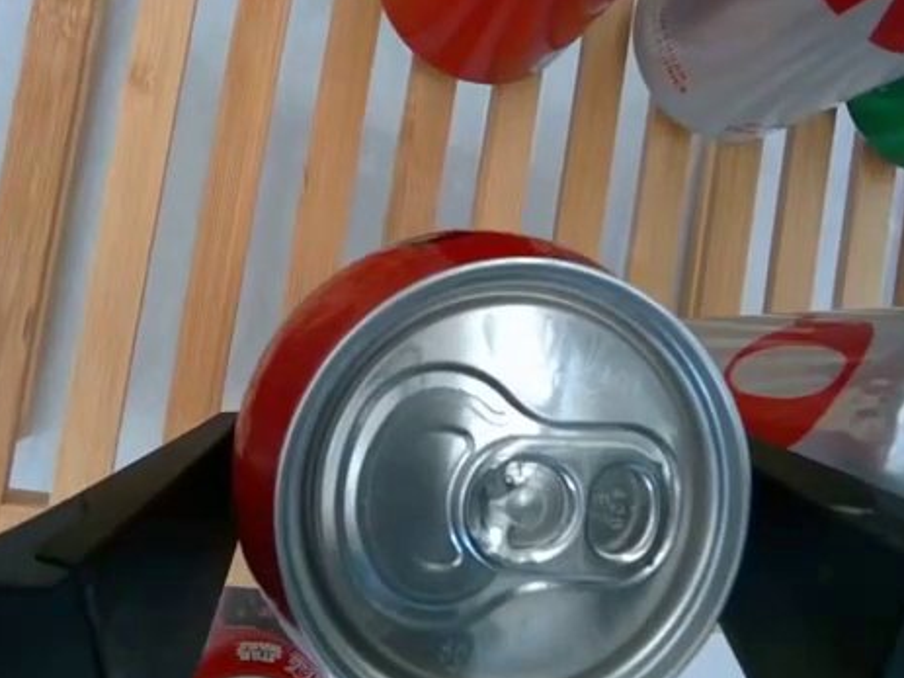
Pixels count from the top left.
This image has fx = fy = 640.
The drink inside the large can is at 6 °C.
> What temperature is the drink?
6 °C
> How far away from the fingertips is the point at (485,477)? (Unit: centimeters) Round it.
Roughly 4 centimeters.
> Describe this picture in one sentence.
A close view shows the top of a red and silver drink can between dark gripper fingers, with other cans around it over light wooden slats.
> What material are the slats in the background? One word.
Wood
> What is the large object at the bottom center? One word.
Can
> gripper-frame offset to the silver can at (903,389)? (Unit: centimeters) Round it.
Right: 7 centimeters, up: 1 centimeter, back: 1 centimeter.
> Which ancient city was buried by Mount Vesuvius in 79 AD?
Pompeii was buried when Mount Vesuvius erupted in 79 AD.
